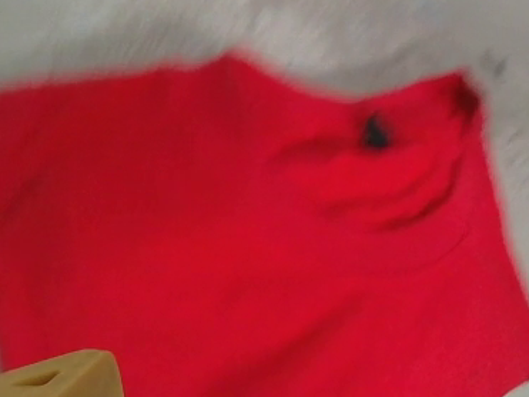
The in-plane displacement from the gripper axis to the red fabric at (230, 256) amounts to 3 cm left and 4 cm down.
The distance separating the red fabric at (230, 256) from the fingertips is 10 cm.
